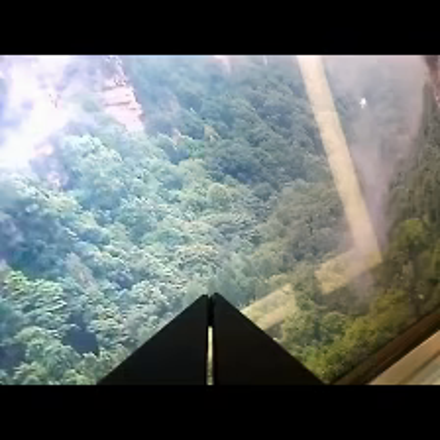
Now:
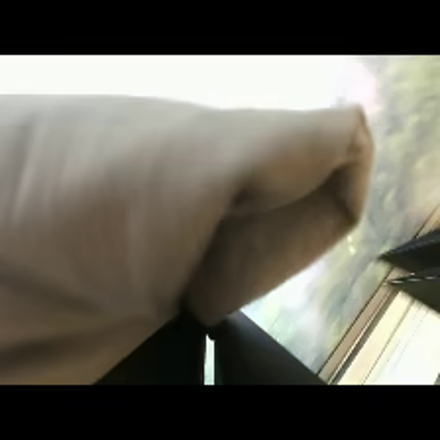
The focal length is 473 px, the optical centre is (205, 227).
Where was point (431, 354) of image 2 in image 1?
out of view
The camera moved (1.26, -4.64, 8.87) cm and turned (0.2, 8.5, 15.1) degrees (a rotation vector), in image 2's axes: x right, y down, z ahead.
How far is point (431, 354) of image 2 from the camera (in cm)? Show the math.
In image 1: out of view, so can't triangulate
Depth ≈ 62.3 cm
